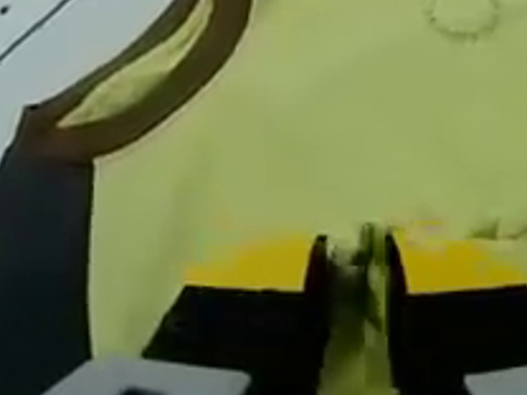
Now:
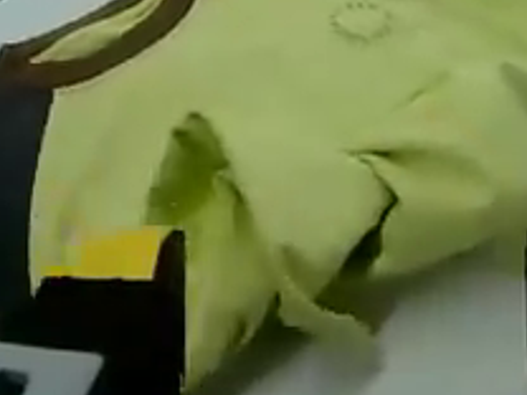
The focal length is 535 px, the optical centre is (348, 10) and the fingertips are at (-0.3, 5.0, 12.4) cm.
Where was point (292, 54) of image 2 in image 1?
[388, 67]
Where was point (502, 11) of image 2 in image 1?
out of view
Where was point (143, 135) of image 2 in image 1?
[218, 204]
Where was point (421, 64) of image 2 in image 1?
out of view
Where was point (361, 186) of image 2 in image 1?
out of view
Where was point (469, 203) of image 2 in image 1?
out of view
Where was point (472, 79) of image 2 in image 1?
out of view
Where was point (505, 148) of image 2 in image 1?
out of view
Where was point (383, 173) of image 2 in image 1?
out of view
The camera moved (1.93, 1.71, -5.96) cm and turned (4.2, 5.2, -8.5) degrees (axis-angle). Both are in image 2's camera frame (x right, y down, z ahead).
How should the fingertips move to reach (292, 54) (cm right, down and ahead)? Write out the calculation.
Match in image 1: (388, 67)
Lens distortion: small
Corrected for the turn = (388, 67) rotated by (-4.2, -5.2, 8.5) degrees = (328, 109)
Parallax in y = 109 - 54 = 55 px
Pixels from centre = 109 - 10 = 99 px
Depth = (focal length * move down - pixels from centre * move ahead) / parallax = (535 * 1.71 - 99 * (-5.96)) / 55 = (914.85 - (-590.04)) / 55 = 1504.89 / 55 = 27.4 cm
Right of the camera = (x - centre x) * depth / focal length = (292 - 348) * 27.4 / 535 = -2.9 cm
Down from the camera = (y - centre y) * depth / focal length = (54 - 10) * 27.4 / 535 = 2.3 cm
Offset = (right, down, depth) - fingertips = (-2.9, 2.3, 27.4) - (-0.3, 5.0, 12.4) = (-2.6, -2.7, 15.0) cm
Would closing now pinch that exact spot? no
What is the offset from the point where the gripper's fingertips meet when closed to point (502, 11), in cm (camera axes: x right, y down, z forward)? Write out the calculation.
Match in image 1: out of view, so can't triangulate
Estimated depth ~ 28.6 cm
Right of the camera ~ 8.5 cm
Down from the camera ~ 0.1 cm
Offset = (right, down, depth) - fingertips = (8.5, 0.1, 28.6) - (-0.3, 5.0, 12.4) = (8.8, -4.9, 16.2) cm
Would closing now pinch that exact spot? no
